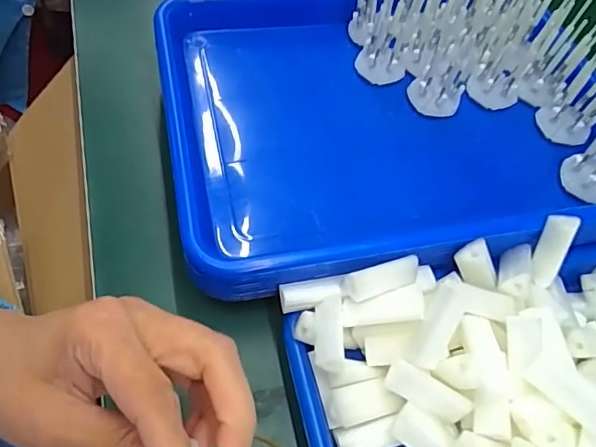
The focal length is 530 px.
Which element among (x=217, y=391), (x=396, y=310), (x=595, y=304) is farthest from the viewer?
(x=595, y=304)

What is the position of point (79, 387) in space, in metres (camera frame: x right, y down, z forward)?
(-0.088, 0.066, 0.206)

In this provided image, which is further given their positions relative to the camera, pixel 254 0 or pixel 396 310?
pixel 254 0

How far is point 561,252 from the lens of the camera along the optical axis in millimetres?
344

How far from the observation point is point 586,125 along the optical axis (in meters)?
0.404

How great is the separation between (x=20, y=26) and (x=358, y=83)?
0.798m

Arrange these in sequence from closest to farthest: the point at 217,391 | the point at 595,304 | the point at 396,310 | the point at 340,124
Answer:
the point at 217,391, the point at 396,310, the point at 595,304, the point at 340,124

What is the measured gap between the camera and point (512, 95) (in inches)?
16.64

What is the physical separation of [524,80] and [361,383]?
0.275 m

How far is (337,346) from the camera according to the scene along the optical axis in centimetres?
30.6

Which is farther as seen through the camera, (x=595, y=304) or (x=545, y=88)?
(x=545, y=88)

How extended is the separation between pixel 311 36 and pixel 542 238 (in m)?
0.243

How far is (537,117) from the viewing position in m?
0.425

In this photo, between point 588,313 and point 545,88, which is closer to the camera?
point 588,313

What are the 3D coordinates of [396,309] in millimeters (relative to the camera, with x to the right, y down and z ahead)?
(56, 50, 312)

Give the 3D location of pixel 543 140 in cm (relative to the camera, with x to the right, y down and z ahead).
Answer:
(18.4, -6.3, 41.6)

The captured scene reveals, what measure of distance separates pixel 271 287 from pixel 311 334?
3.8cm

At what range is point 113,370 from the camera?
0.619 ft

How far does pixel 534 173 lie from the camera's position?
40.5 centimetres

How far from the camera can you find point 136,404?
185 mm

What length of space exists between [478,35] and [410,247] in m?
0.207

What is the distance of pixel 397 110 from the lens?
416mm

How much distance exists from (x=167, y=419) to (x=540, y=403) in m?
0.205
